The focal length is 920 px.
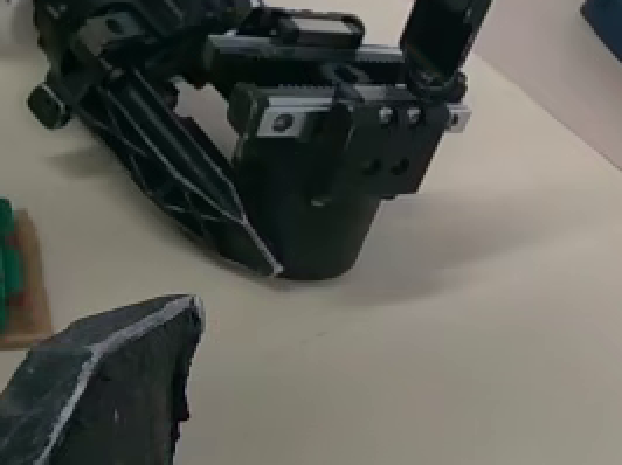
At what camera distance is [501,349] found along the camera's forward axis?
286 millimetres

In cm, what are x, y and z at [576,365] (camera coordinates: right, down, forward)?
(8.6, 4.3, 29.0)

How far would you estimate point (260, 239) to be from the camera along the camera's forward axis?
27.1cm

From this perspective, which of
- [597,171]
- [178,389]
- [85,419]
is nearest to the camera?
[85,419]

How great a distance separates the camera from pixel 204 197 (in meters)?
0.27

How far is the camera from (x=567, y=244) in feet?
1.15

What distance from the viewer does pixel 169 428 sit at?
99 mm

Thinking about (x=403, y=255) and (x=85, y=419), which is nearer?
(x=85, y=419)

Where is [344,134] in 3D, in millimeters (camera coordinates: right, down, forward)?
(10, -26, 247)

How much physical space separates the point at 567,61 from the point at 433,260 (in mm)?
241

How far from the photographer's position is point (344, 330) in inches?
10.77

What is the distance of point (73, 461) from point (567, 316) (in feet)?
0.86

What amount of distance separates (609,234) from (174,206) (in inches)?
7.22

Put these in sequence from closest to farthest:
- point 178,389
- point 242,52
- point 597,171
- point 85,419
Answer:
1. point 85,419
2. point 178,389
3. point 242,52
4. point 597,171

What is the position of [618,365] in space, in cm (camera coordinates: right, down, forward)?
(10.2, 4.5, 29.7)

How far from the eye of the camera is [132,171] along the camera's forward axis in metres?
0.28

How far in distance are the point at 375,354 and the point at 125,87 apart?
0.10 meters

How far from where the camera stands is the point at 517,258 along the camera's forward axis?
0.33 meters

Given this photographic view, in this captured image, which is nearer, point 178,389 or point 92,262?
point 178,389

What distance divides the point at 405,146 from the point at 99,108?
0.298 feet

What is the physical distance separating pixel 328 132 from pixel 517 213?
0.439 feet

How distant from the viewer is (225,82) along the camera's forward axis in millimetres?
260
